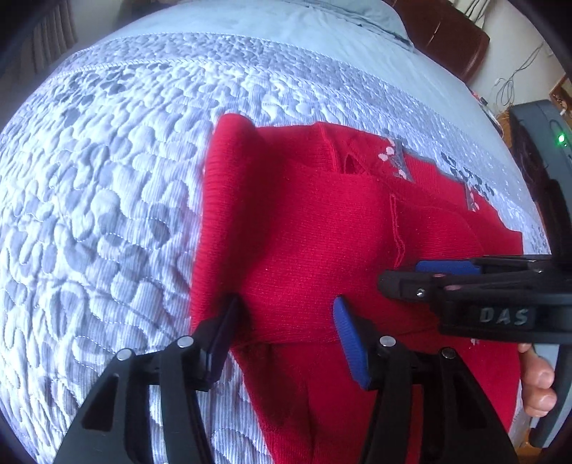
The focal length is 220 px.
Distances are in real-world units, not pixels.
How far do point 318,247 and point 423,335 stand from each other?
0.350 ft

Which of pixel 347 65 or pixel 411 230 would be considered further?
pixel 347 65

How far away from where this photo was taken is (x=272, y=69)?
218mm

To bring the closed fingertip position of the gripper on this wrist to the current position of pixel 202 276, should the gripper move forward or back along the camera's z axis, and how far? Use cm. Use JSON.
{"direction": "back", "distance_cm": 2.7}

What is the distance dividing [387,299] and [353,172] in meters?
0.102

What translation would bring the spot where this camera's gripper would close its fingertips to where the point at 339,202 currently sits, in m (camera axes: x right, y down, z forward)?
(0.035, -0.061, 0.006)

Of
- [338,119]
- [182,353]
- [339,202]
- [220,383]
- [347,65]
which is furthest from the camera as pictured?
[347,65]

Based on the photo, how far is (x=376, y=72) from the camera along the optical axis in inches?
13.06

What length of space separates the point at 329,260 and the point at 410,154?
0.210 m

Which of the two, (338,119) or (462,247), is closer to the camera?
(462,247)

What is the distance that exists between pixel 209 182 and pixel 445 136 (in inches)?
17.54

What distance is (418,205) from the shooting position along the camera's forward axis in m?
0.170

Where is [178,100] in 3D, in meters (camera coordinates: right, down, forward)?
(-0.098, -0.131, 0.153)

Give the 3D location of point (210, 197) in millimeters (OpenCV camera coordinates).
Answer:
(-39, -24, 109)

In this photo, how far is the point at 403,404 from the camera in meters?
0.044

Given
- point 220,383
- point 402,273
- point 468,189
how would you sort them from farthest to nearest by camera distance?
point 468,189 > point 402,273 > point 220,383

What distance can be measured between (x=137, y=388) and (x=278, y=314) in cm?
7.8

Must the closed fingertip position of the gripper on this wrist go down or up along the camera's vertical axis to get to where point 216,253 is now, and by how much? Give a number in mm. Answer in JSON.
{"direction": "up", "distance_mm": 30}

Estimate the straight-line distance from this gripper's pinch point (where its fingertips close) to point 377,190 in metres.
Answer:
0.099

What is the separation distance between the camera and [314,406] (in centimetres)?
9.4

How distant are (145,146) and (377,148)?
21.6 cm

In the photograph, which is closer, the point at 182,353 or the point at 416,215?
the point at 182,353

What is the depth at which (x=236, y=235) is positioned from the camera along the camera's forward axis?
0.362 ft

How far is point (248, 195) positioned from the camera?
115 millimetres

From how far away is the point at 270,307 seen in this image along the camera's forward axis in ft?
0.364

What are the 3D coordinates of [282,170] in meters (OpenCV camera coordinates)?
(-0.002, -0.046, 0.136)

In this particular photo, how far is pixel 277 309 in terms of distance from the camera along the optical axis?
0.111m
